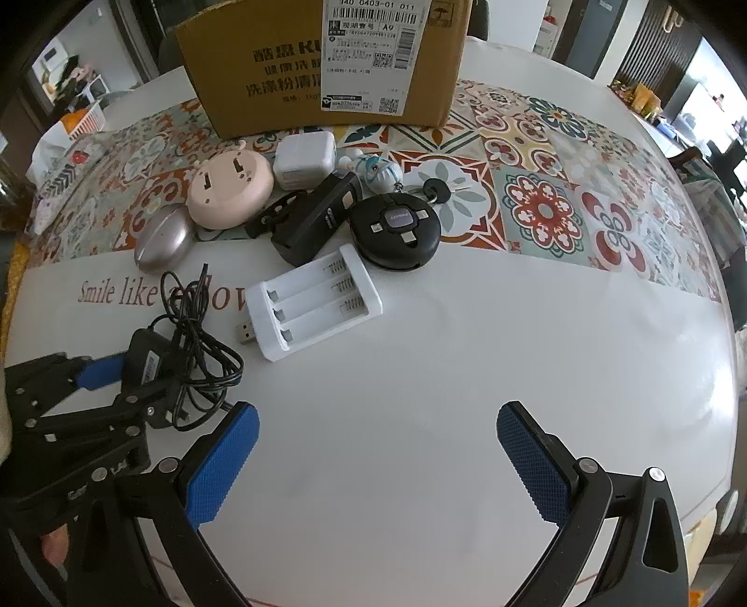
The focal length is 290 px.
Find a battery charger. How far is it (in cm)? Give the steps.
Position in the image: (315, 304)
Edge pixels: (253, 329), (369, 276)
Size in the image = sqrt((369 - 253)^2 + (329 - 276)^2) = 128 px
Real size: about 7.4 cm
Distance = focal length * real size / size in the image = 290 * 7.4 / 128 = 16.8 cm
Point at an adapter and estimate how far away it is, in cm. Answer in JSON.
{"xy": [144, 354], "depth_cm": 13.3}
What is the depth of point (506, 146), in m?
0.226
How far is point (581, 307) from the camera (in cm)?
17.8
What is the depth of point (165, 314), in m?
0.163
